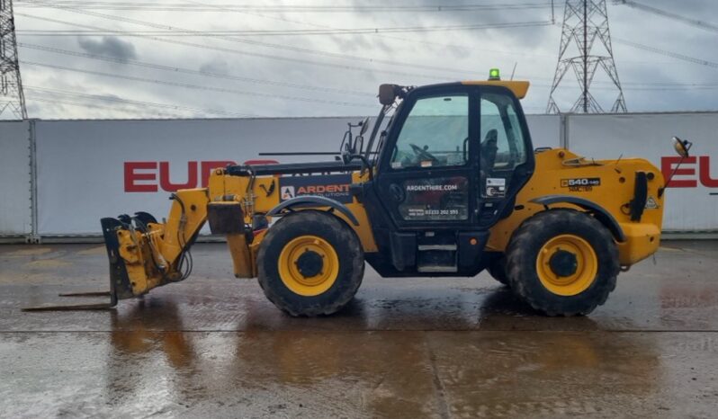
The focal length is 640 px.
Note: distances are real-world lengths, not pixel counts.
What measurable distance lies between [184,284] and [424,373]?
15.5ft

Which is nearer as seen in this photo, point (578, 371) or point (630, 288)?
point (578, 371)

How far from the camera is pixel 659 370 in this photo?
4.74 meters

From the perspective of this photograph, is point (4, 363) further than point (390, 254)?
No

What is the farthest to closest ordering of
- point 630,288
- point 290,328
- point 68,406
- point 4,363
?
point 630,288 > point 290,328 > point 4,363 > point 68,406

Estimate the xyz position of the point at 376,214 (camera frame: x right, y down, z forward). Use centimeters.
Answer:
(18, 5, 641)

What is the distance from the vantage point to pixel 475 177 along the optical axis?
6.24 metres

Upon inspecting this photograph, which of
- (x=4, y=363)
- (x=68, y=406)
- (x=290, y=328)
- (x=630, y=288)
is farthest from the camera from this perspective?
(x=630, y=288)

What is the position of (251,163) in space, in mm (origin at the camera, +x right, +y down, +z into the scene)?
(-2164, -933, 12891)

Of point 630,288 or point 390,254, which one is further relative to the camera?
point 630,288

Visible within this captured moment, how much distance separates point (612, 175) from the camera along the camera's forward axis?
661cm

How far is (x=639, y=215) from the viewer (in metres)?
6.60

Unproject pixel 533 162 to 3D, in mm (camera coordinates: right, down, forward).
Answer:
(1719, -466, 6324)

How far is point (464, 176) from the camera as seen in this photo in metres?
6.25

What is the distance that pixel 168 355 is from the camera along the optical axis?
205 inches

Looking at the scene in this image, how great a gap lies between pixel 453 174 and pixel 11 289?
5817mm

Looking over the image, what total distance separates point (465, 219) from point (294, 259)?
1.73 metres

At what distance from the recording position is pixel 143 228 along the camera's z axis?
6840 millimetres

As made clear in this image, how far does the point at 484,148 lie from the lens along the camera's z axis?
627 cm

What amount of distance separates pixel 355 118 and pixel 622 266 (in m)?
7.18

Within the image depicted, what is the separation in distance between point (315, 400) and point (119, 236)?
335 cm

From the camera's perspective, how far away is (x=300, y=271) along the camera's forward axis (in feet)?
20.5

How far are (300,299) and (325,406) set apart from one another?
2.20 metres
